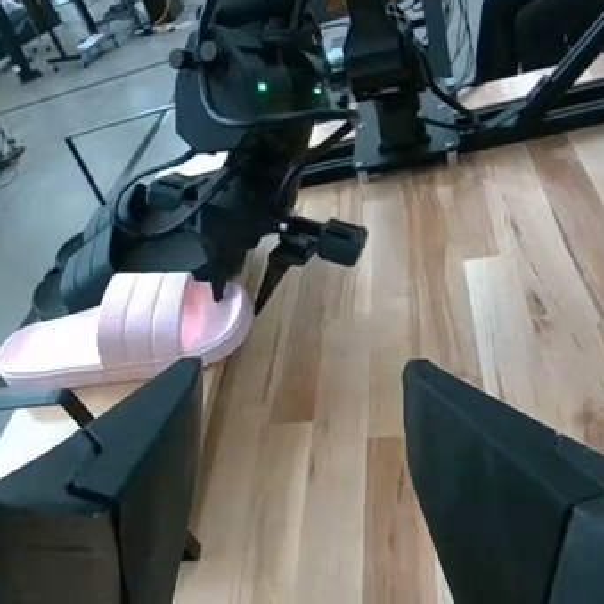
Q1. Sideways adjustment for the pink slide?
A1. 0.095 metres left.

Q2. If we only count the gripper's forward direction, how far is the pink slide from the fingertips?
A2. 0.344 metres.

